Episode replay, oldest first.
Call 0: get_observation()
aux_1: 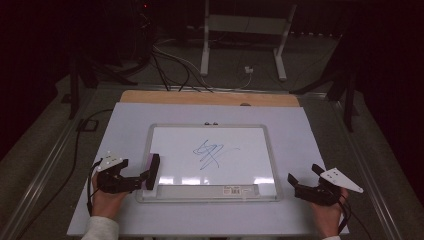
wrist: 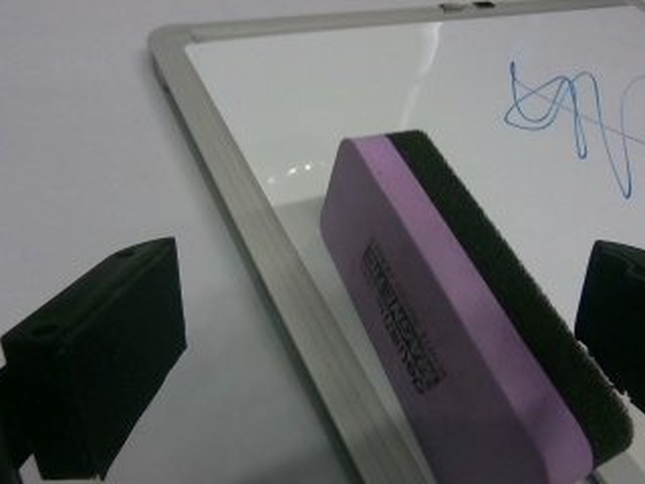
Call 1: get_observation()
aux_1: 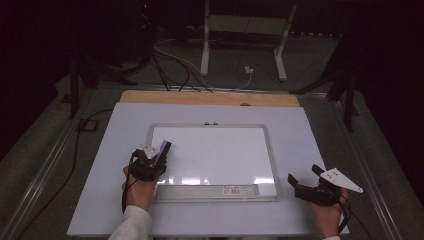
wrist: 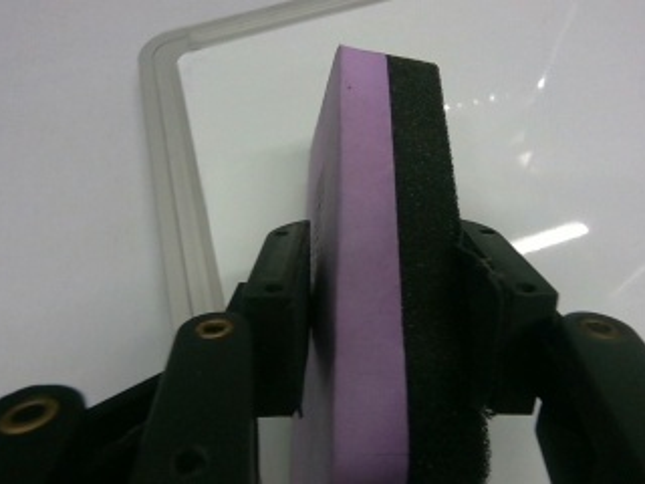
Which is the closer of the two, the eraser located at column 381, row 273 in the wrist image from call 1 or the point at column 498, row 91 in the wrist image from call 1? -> The eraser located at column 381, row 273 in the wrist image from call 1
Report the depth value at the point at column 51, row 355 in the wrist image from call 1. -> 14.9 centimetres
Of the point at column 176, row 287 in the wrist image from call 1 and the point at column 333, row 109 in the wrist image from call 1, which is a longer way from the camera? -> The point at column 176, row 287 in the wrist image from call 1
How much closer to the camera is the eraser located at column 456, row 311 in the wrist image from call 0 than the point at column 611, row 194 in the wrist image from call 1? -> 4.2 centimetres
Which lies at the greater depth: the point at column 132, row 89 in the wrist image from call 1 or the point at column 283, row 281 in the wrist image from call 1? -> The point at column 132, row 89 in the wrist image from call 1
